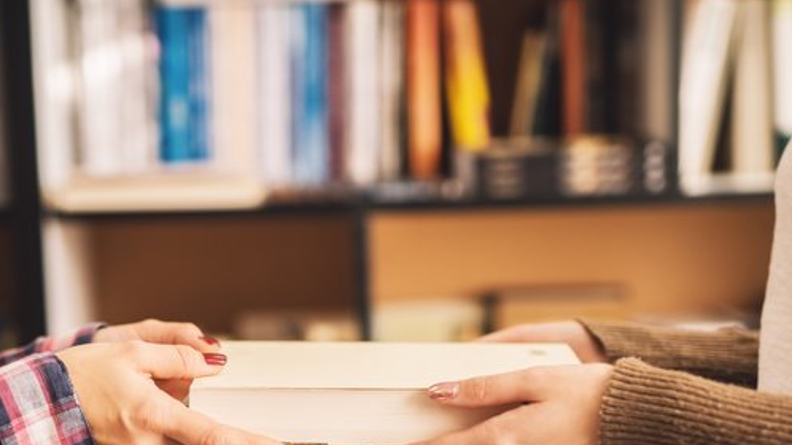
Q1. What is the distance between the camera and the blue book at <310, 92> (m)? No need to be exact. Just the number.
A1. 1.62

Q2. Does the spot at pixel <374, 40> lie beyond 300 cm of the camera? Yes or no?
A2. No.

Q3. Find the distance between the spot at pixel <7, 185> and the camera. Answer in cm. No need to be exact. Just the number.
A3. 157

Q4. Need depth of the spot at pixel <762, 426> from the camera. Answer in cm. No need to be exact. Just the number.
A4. 98

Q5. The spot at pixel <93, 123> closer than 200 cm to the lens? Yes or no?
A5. Yes.

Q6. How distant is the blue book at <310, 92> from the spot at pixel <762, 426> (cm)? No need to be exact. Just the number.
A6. 78

